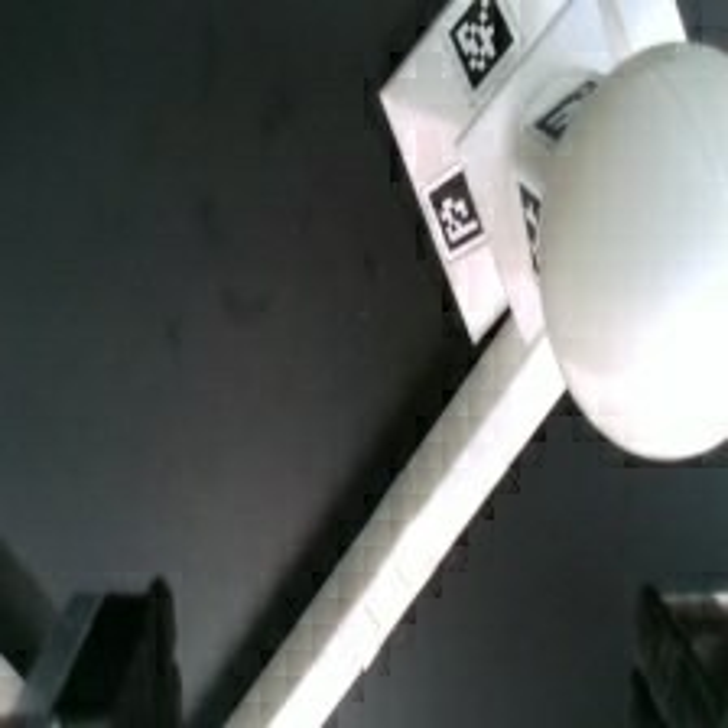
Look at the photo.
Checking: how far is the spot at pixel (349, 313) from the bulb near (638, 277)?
16.0 cm

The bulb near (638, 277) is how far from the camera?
11.6 cm

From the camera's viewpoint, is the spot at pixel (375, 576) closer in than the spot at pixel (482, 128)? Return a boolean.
False

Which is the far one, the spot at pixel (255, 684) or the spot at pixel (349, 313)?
The spot at pixel (255, 684)

